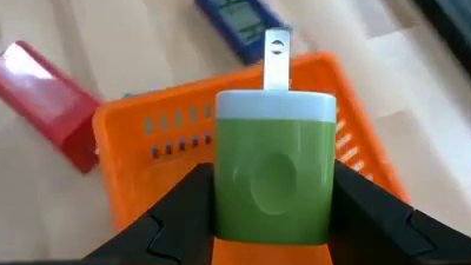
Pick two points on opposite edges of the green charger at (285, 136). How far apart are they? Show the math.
Actual size ≈ 2.8 cm
Opposite edges: (216, 134), (333, 138)
Size in the image = √((333 − 216)² + (138 − 134)²) = 117 px
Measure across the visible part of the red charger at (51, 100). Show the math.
Actual size ≈ 2.6 cm
Opposite edges: (31, 123), (71, 80)
Size in the image = √((71 − 31)² + (123 − 80)²) = 59 px
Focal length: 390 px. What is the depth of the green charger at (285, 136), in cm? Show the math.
Depth = focal length × actual size ÷ size in the image = 390 × 2.8 ÷ 117 = 9.3 cm
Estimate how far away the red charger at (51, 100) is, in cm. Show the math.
Depth = focal length × actual size ÷ size in the image = 390 × 2.6 ÷ 59 = 17.2 cm
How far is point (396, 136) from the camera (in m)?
0.244
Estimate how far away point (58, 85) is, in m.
0.180
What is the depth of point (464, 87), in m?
0.265
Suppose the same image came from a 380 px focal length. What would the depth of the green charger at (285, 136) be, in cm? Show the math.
Depth = focal length × actual size ÷ size in the image = 380 × 2.8 ÷ 117 = 9.1 cm
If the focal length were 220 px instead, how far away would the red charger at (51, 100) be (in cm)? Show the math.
Depth = focal length × actual size ÷ size in the image = 220 × 2.6 ÷ 59 = 9.7 cm
